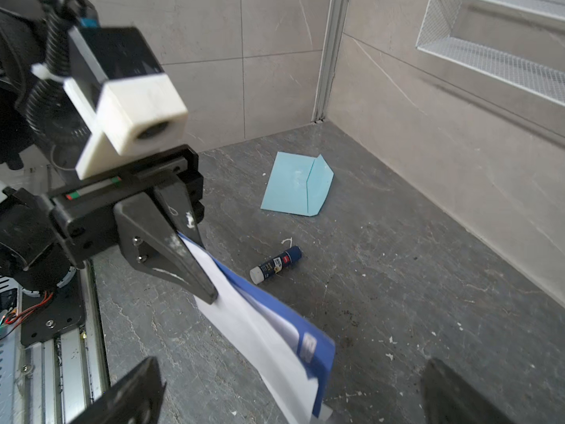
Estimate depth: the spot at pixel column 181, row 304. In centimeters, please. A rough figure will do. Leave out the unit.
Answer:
43
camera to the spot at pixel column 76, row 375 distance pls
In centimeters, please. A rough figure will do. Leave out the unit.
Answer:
35
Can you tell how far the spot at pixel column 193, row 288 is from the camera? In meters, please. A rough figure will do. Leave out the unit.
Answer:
0.19
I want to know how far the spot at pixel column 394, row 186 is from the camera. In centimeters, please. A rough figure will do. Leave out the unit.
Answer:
67
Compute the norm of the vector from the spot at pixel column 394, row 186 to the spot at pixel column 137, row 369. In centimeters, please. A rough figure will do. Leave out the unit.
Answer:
68
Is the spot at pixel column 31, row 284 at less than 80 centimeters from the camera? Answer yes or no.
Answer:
Yes.
